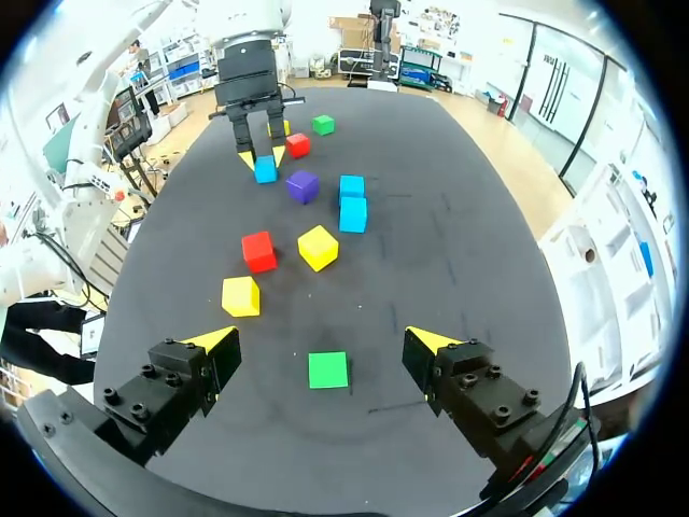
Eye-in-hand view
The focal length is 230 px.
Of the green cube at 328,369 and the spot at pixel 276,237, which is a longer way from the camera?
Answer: That would be the spot at pixel 276,237.
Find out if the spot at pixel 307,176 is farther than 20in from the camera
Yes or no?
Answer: No
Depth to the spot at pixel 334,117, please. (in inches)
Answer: Estimated at 17.9in.
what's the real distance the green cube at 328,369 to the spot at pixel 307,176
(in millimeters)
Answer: approx 232mm
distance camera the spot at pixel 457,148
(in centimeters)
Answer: 40.7cm from the camera.
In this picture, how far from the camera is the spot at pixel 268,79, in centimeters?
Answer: Around 19.1cm.
